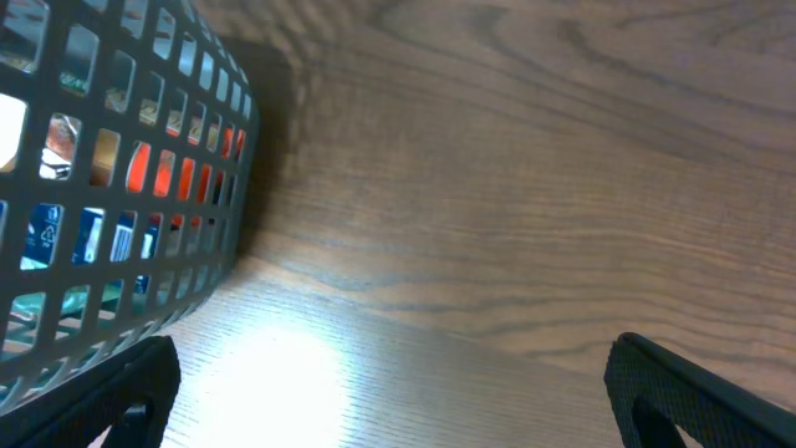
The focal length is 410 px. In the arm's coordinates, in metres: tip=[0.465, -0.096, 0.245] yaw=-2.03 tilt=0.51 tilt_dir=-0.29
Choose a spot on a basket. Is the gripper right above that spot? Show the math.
Basket: pixel (128, 116)
Going straight down, the gripper lands at: (423, 285)
Error right in the picture ≈ -0.134 m
Error up in the picture ≈ 0.091 m
Picture right, in the arm's axes = (cos(yaw), sin(yaw)) = (cos(-2.03), sin(-2.03)) = (-0.443, -0.896)
Picture up, in the arm's axes = (-sin(yaw), cos(yaw)) = (0.896, -0.443)
Move = error right · picture right + error up · picture up = -0.134 · (-0.443, -0.896) + 0.091 · (0.896, -0.443) = (0.141, 0.080) m
Target = tip + move = (0.465, -0.096) + (0.141, 0.080) = (0.606, -0.016) m
Length of the move = √(0.141² + 0.080²) = 0.162 m
Lined up (within 0.02 m)? 0.162 ≥ 0.02, so no
